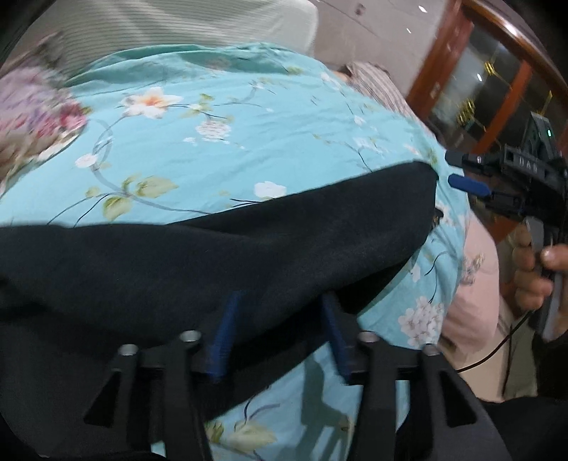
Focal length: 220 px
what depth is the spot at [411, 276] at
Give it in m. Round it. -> 0.20m
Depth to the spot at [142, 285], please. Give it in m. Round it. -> 0.11m
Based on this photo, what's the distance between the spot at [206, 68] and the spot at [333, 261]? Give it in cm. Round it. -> 52cm
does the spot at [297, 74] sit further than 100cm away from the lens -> no
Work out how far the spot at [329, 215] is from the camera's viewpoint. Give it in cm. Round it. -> 17cm
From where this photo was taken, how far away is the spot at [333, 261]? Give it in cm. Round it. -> 14cm
